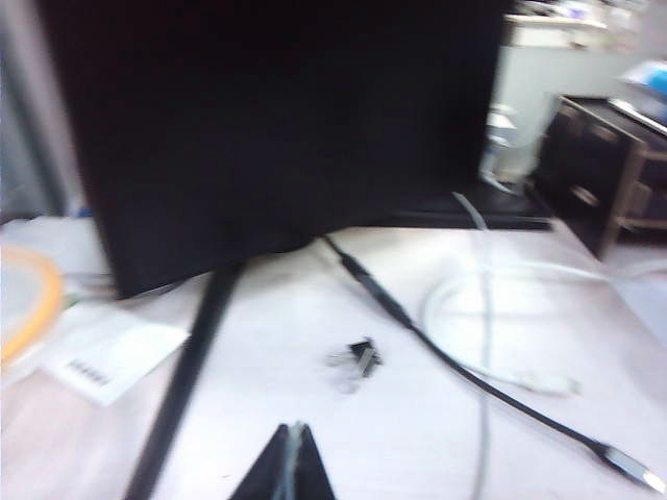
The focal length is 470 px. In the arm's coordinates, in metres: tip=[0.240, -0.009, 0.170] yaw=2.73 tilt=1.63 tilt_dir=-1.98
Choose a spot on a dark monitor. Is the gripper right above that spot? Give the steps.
Dark monitor: at (244, 129)
Where the gripper would land: below the picture
Gap right in the picture ≈ -0.057 m
Gap up in the picture ≈ 0.239 m
Picture right, in the arm's axes = (cos(yaw), sin(yaw)) = (cos(2.73), sin(2.73)) = (-0.916, 0.400)
Picture up, in the arm's axes = (-sin(yaw), cos(yaw)) = (-0.400, -0.916)
Move = gap right × picture right + gap up × picture up = -0.057 × (-0.916, 0.400) + 0.239 × (-0.400, -0.916) = (-0.043, -0.242) m
Target = tip + move = (0.240, -0.009) + (-0.043, -0.242) = (0.197, -0.251) m
Length of the move = √((-0.043)² + (-0.242)²) = 0.246 m
Lined up (within 0.02 m)? 0.246 ≥ 0.02, so no
